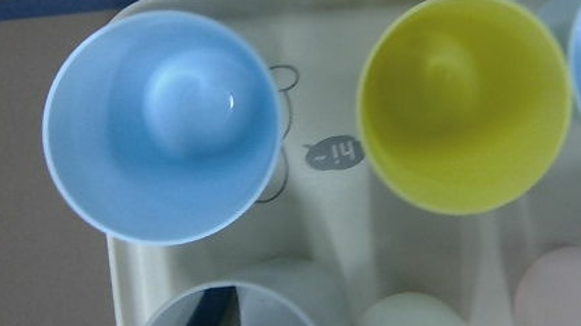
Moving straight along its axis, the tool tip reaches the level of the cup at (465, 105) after thirteen centimetres.
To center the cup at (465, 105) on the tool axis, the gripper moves three centimetres to the right and three centimetres up.
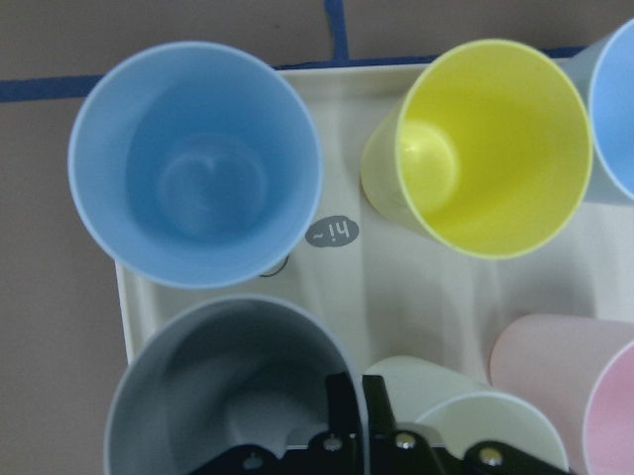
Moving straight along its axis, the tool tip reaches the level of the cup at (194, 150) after seven centimetres.
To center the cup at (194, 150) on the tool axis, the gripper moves seven centimetres to the left and nine centimetres up.
